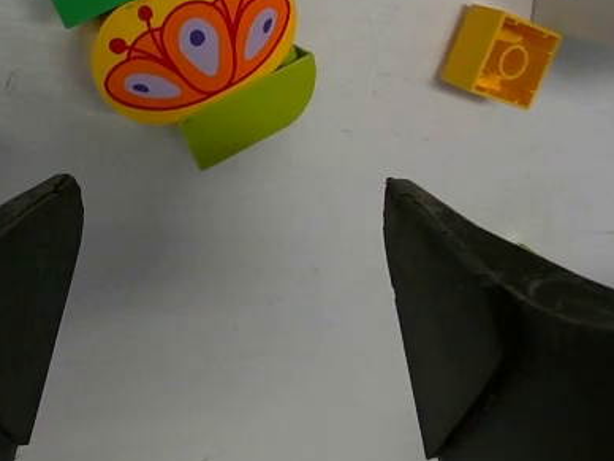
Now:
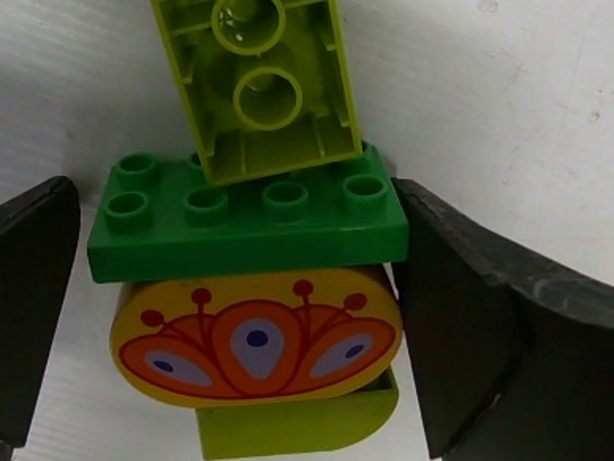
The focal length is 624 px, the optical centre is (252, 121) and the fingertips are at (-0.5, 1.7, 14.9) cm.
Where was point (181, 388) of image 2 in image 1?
[160, 105]
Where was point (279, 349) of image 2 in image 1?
[216, 42]
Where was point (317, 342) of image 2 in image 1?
[239, 27]
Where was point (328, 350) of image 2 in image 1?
[249, 31]
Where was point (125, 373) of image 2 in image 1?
[116, 105]
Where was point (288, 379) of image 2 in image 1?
[232, 68]
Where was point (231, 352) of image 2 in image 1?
[184, 57]
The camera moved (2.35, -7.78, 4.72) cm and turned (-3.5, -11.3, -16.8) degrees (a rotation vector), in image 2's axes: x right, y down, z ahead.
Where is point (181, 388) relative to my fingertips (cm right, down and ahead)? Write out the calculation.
In image 1: (160, 105)
Lens distortion: small
With the camera's turn undone = (160, 105) rotated by (3.5, 11.3, 16.8) degrees = (296, 60)
Parallax in y = 60 - 388 = -328 px
Pixels from centre = 60 - 121 = -61 px
Depth = (focal length · move down - pixels from centre · move ahead) / parallax = (624 · (-7.78) - (-61) · 4.72) / (-328) = (-4854.72 - (-287.92)) / (-328) = -4566.8 / (-328) = 13.9 cm
Right of the camera = (x - centre x) · depth / focal length = (181 - 252) · 13.9 / 624 = -1.6 cm
Down from the camera = (y - centre y) · depth / focal length = (388 - 121) · 13.9 / 624 = 5.9 cm
Offset = (right, down, depth) - fingertips = (-1.6, 5.9, 13.9) - (-0.5, 1.7, 14.9) = (-1.1, 4.2, -1.0) cm
Between the fingers? no
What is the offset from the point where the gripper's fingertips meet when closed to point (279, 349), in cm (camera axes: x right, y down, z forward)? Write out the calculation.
In image 1: (216, 42)
Lens distortion: small
With the camera's turn undone = (216, 42) rotated by (3.5, 11.3, 16.8) degrees = (369, 13)
Parallax in y = 13 - 349 = -336 px
Pixels from centre = 13 - 121 = -108 px
Depth = (focal length · move down - pixels from centre · move ahead) / parallax = (624 · (-7.78) - (-108) · 4.72) / (-336) = (-4854.72 - (-509.76)) / (-336) = -4344.96 / (-336) = 12.9 cm
Right of the camera = (x - centre x) · depth / focal length = (279 - 252) · 12.9 / 624 = 0.6 cm
Down from the camera = (y - centre y) · depth / focal length = (349 - 121) · 12.9 / 624 = 4.7 cm
Offset = (right, down, depth) - fingertips = (0.6, 4.7, 12.9) - (-0.5, 1.7, 14.9) = (1.1, 3.0, -2.0) cm
Between the fingers? maybe
